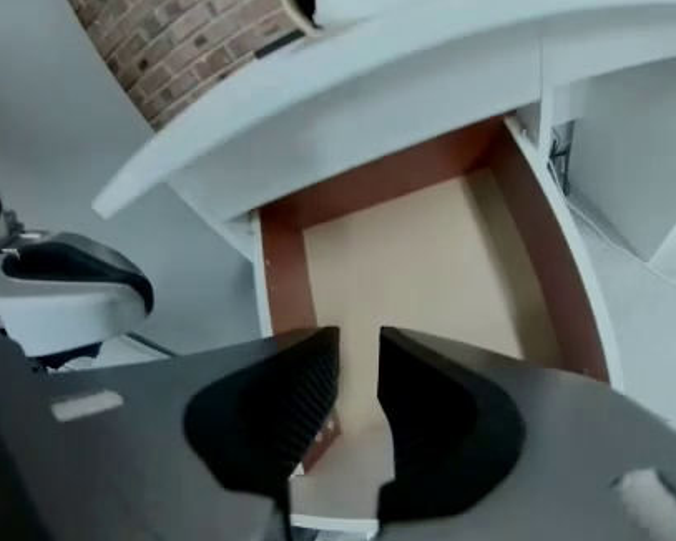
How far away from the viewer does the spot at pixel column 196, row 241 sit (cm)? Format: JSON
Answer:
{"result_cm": 61.3}
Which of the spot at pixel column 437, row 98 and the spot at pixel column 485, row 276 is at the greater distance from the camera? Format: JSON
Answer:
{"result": "spot at pixel column 485, row 276"}
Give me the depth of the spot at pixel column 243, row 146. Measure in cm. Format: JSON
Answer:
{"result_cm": 16.5}
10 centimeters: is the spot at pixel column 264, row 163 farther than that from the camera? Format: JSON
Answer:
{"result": true}
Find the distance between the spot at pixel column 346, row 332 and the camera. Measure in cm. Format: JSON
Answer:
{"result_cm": 32.6}
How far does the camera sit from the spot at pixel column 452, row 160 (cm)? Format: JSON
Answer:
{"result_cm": 25.4}
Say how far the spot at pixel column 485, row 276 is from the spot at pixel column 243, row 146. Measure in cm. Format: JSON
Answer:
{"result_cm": 27.9}
